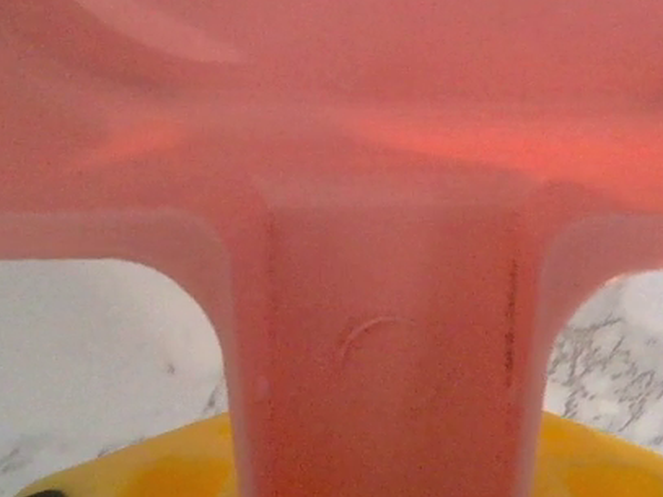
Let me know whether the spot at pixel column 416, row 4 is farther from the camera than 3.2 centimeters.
Yes
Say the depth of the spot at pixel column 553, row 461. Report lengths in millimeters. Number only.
70
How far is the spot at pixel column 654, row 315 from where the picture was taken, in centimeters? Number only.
14.0
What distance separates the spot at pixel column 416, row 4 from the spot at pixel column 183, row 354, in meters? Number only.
0.116
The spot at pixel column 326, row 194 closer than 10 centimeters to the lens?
Yes
